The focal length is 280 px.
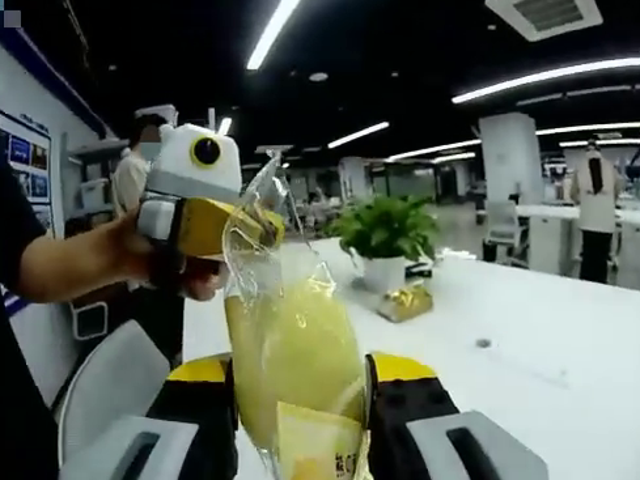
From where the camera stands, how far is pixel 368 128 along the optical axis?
4993 millimetres

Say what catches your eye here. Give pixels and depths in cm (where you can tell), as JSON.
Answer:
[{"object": "white table", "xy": [560, 383]}, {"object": "clear plastic bag", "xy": [296, 357]}, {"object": "potted plant", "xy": [384, 233], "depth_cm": 81.5}, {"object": "small gold packet", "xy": [403, 302], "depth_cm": 68.5}]

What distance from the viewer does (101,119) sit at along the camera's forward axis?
2551mm

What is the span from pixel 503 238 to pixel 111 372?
11.515ft

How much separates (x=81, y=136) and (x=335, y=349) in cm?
360.0

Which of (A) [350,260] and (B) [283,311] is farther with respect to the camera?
(A) [350,260]

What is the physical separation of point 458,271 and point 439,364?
2.101ft

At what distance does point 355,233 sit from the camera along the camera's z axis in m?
0.87

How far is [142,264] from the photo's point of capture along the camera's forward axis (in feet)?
0.66

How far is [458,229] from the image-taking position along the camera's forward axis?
4.54 metres

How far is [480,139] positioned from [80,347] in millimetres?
6405

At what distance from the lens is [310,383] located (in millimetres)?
76

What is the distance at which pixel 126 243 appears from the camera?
19.3 cm

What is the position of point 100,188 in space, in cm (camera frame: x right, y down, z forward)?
(-194.6, -45.3, 186.3)

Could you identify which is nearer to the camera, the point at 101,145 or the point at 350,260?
the point at 350,260

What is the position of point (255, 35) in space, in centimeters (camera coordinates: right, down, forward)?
(-60.1, -203.5, 215.3)

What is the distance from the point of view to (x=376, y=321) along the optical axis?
0.71 metres

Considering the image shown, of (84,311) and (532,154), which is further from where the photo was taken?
(532,154)
